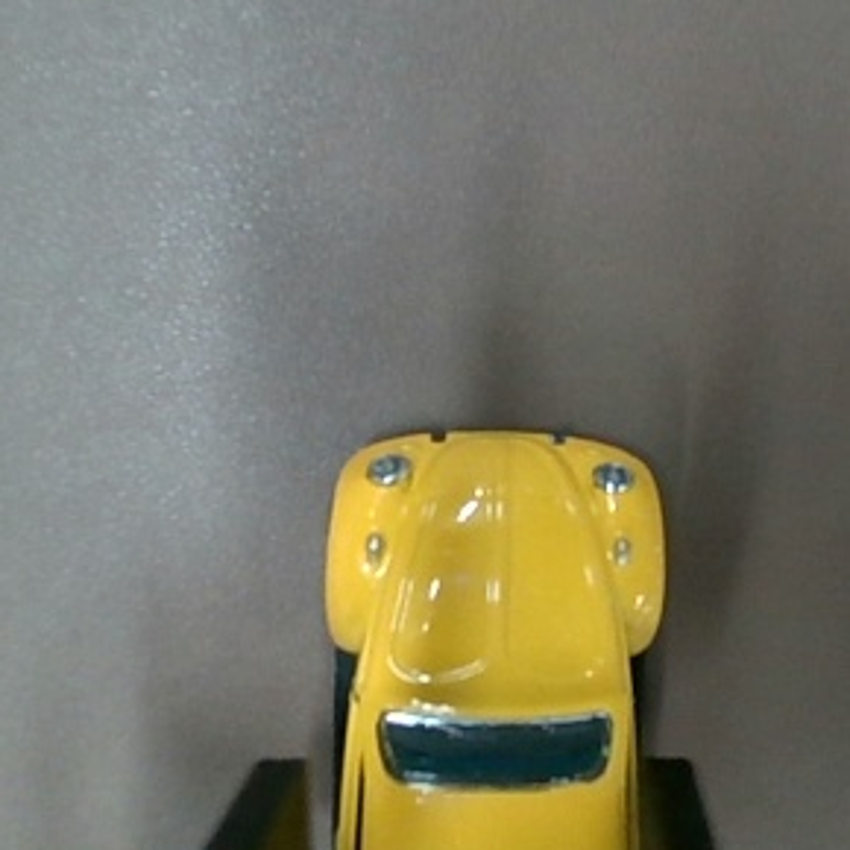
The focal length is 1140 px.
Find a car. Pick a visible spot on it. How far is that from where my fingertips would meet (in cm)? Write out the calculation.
Where the fingertips would meet: at (471, 817), depth: about 16.4 cm
Car: at (490, 552), depth: about 14.7 cm
Forward = object depth - fingertip depth = 14.7 - 16.4 = -1.7 cm
Right of the fingertips: about 0.4 cm
Down from the fingertips: about -4.1 cm
Straight-line distance = sqrt(forward^2 + right^2 + down^2) = sqrt((-1.7)^2 + 0.4^2 + (-4.1)^2) = 4.5 cm
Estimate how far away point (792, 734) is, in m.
0.177
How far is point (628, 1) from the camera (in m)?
0.168
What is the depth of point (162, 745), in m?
0.169
